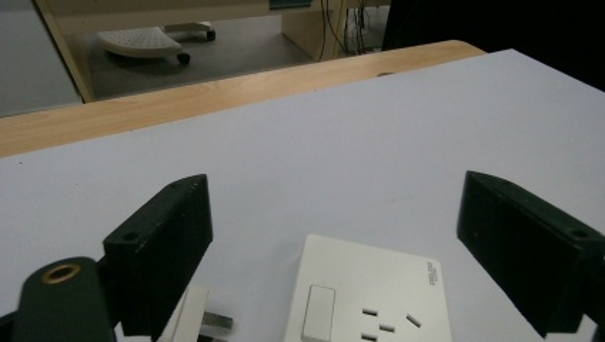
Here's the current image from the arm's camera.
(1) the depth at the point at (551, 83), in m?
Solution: 0.442 metres
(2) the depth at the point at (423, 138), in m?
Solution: 0.319 metres
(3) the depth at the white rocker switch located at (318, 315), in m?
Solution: 0.160 metres
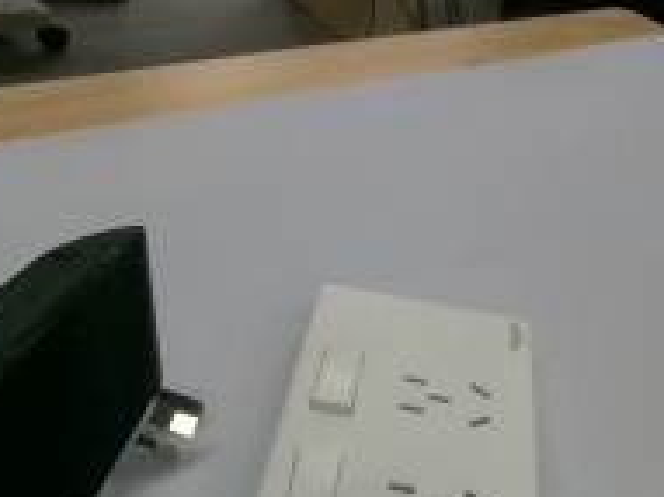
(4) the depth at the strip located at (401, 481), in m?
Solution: 0.235 metres
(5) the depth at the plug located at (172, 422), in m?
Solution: 0.256 metres
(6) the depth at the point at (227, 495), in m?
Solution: 0.255 metres
